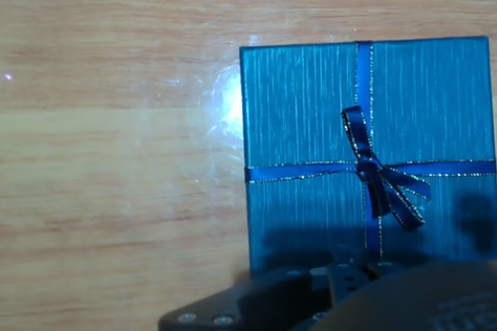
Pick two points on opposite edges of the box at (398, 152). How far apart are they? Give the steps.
True span ≈ 14.7 cm
Opposite edges: (246, 160), (494, 148)
Apparent span = √((494 - 246)² + (160 - 148)²) = 248 px
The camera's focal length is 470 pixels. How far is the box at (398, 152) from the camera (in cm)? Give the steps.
Depth = focal length · true span / apparent span = 470 · 14.7 / 248 = 27.9 cm
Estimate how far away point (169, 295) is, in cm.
35.3
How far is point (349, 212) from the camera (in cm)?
27.9
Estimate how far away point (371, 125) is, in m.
0.28
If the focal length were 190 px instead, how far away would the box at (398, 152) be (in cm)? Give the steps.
Depth = focal length · true span / apparent span = 190 · 14.7 / 248 = 11.3 cm
